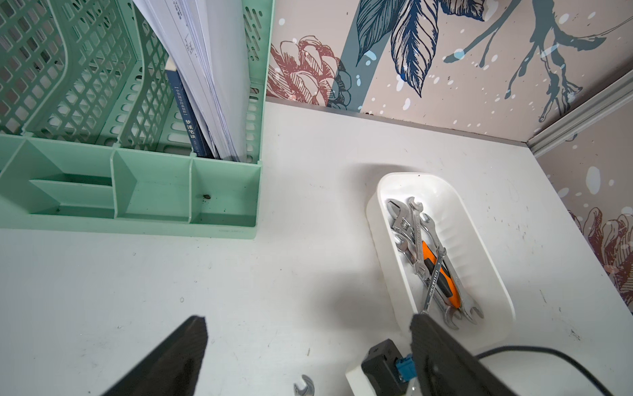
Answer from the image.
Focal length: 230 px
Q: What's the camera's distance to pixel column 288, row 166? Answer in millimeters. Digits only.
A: 415
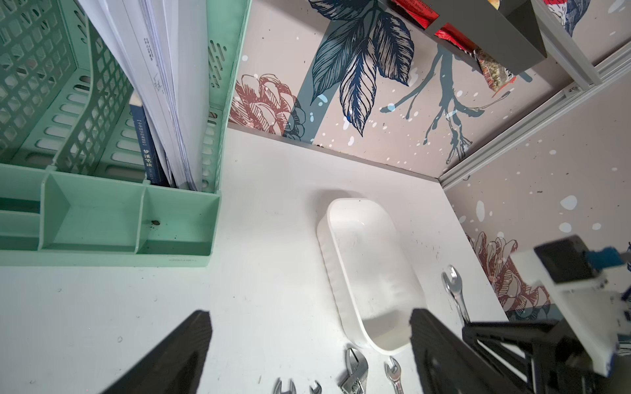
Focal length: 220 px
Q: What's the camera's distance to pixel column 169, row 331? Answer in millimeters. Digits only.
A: 272
